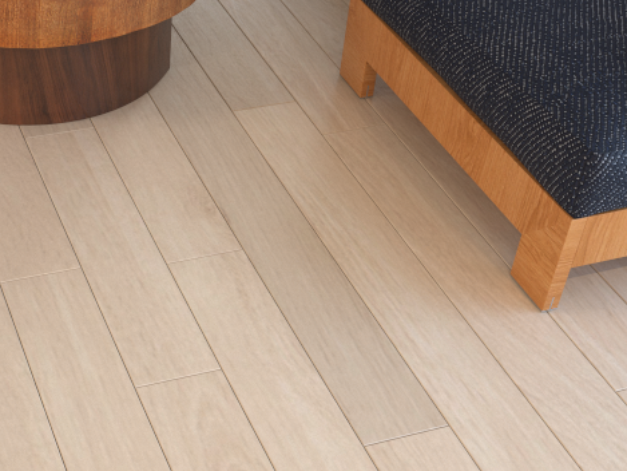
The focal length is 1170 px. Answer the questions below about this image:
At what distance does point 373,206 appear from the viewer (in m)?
2.71

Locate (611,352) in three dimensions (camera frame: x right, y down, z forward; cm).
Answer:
(59, 24, 240)

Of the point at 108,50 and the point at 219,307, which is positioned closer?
the point at 219,307

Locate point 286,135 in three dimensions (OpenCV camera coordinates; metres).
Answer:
(-0.07, -0.24, 2.91)

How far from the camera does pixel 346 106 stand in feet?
10.0

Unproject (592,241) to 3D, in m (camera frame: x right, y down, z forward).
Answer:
(0.55, 0.02, 2.40)

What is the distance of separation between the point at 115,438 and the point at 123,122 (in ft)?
3.46

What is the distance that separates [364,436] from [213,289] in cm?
49

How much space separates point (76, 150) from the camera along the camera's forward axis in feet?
9.10

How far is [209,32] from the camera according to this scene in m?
3.29

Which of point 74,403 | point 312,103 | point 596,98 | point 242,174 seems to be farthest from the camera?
point 312,103

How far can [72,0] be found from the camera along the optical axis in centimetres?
260

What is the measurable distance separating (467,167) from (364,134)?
38 centimetres

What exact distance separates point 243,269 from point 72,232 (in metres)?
0.39

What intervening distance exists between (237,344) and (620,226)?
0.79 metres

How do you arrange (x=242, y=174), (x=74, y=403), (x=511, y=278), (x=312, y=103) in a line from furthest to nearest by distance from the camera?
(x=312, y=103) → (x=242, y=174) → (x=511, y=278) → (x=74, y=403)

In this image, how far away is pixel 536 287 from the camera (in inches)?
97.5

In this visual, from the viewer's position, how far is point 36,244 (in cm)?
248

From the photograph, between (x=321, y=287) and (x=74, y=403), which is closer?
(x=74, y=403)

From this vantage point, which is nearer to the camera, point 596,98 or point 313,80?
point 596,98

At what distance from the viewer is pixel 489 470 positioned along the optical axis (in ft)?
6.91

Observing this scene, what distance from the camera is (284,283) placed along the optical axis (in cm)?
246

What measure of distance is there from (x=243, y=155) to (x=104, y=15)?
463mm
